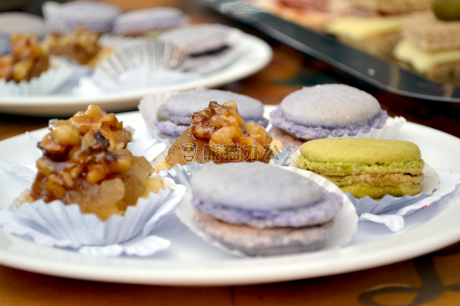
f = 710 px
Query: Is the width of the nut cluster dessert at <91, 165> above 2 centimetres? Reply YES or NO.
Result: YES.
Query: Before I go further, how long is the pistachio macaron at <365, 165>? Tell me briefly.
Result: Best guess, 4.3 centimetres.
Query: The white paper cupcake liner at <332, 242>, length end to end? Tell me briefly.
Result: close to 5.8 centimetres
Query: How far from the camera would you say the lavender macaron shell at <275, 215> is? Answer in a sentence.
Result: I'd say 21.1 centimetres.
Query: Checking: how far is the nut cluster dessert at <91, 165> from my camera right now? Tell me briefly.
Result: Maybe 23.5 centimetres.
